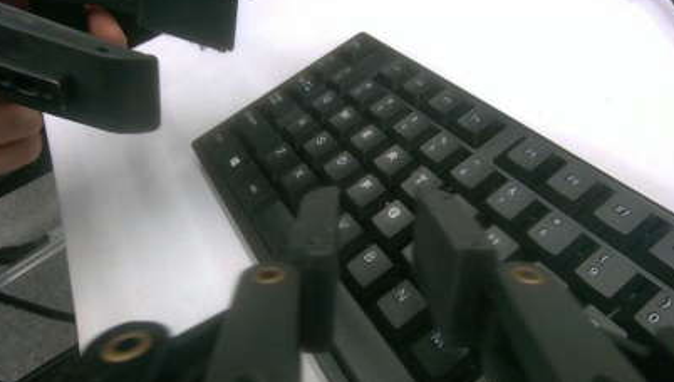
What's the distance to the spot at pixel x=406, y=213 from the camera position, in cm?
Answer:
Around 14.5 cm
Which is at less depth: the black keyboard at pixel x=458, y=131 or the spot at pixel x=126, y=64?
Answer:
The spot at pixel x=126, y=64
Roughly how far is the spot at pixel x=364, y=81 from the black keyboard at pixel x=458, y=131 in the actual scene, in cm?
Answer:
Around 6.2 cm
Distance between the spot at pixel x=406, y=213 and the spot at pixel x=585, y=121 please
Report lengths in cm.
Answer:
Around 11.0 cm
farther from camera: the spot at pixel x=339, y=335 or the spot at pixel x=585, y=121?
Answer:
The spot at pixel x=585, y=121
